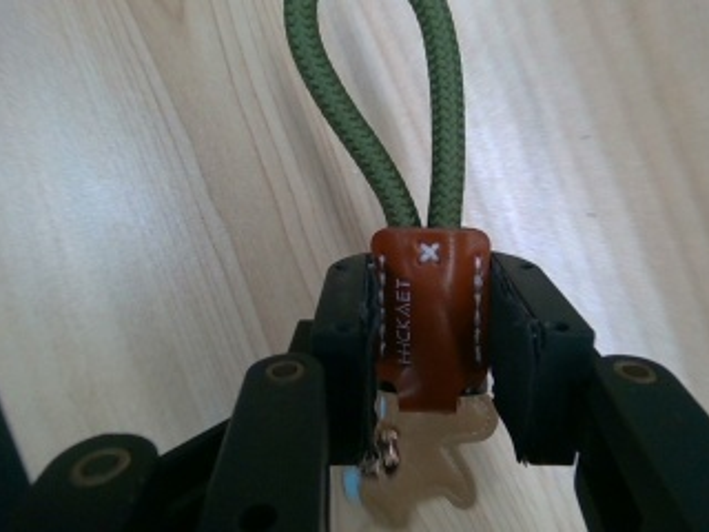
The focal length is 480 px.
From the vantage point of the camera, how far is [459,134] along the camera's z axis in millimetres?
95

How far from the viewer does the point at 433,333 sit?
9.3 centimetres

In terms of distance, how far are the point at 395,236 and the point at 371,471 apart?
0.296 feet

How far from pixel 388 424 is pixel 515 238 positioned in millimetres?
68

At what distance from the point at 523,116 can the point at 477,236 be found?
7.3 cm

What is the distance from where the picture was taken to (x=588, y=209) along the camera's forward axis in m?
0.145

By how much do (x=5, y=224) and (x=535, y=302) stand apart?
0.166m

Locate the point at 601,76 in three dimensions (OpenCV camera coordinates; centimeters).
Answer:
(7.6, -5.9, 14.3)

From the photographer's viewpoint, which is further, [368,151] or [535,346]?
[368,151]

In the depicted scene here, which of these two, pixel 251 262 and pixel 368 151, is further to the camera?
pixel 251 262

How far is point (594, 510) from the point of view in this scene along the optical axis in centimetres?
6.6

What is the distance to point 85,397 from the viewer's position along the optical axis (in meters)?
0.162

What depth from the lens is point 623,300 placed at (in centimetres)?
14.4

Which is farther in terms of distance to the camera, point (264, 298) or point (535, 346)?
point (264, 298)

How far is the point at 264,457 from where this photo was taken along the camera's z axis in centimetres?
5.4

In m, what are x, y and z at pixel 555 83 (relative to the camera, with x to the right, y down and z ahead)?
(0.062, -0.057, 0.144)

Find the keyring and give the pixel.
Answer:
(428, 322)

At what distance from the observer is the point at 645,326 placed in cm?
14.4
